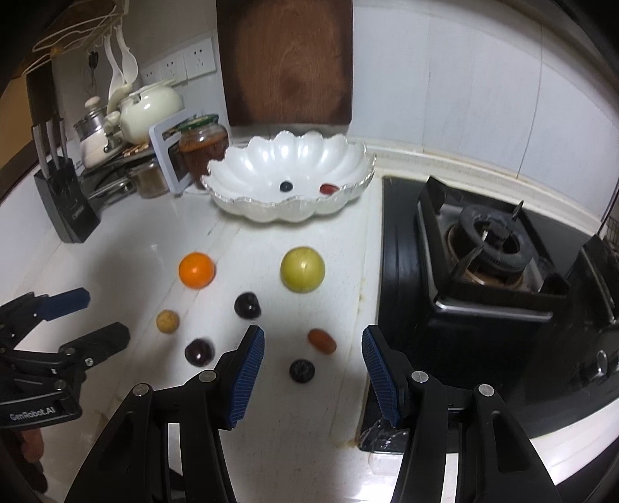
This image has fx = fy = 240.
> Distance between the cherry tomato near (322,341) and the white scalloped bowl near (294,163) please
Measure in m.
0.372 metres.
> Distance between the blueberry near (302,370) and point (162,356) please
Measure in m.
0.157 metres.
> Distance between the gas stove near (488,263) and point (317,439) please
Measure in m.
0.253 metres.
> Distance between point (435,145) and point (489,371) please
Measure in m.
0.432 metres.
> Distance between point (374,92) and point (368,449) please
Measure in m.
0.529 metres.
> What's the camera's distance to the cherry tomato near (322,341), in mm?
208 millimetres.
